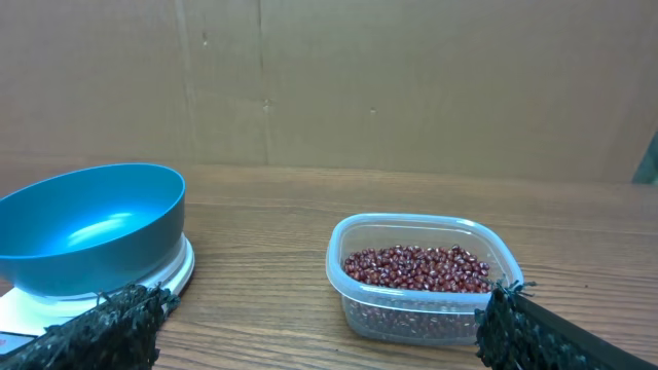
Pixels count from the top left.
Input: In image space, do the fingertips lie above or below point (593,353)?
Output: above
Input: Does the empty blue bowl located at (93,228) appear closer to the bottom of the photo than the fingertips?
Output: no
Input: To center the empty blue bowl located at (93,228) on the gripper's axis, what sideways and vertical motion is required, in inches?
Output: left: 10.3; down: 5.0
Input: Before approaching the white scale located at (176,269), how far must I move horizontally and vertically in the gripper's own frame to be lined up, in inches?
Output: left: 6.0; down: 5.8
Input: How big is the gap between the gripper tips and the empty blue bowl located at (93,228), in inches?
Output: 14.8
